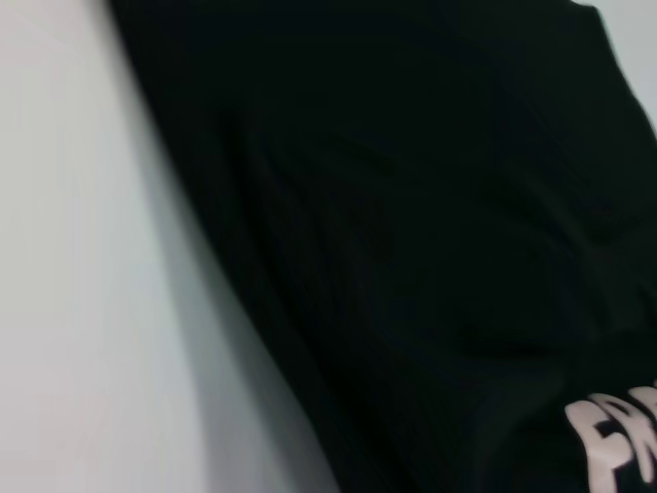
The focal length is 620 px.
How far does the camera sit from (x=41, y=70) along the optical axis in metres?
0.231

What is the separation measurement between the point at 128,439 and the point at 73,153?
102 mm

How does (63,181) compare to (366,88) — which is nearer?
(63,181)

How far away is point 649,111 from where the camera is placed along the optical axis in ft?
1.885

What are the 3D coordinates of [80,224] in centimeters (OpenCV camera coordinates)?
(-8.1, -0.9, 21.2)

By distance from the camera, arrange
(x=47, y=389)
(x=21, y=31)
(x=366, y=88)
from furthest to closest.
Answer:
(x=366, y=88) → (x=21, y=31) → (x=47, y=389)

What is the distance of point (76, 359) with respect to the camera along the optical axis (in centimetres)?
19.2

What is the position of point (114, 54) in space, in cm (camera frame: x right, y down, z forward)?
(-8.3, -7.9, 25.5)

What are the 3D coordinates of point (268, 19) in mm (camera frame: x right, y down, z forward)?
(-27, -117, 317)

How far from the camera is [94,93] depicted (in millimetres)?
241

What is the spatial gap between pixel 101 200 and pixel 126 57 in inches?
2.82

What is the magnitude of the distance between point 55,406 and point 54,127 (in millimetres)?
99

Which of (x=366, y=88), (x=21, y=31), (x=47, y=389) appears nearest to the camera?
(x=47, y=389)

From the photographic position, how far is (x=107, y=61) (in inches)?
9.88

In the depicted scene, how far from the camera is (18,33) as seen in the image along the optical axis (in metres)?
0.232

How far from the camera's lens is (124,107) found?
246mm

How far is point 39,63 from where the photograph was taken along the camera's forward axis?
0.232m

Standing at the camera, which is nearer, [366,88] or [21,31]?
[21,31]

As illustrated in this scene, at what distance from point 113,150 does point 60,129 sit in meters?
0.019

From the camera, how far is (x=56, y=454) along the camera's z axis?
177 millimetres

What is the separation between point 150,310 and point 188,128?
8.4 centimetres

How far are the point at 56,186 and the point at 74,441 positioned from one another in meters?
0.085
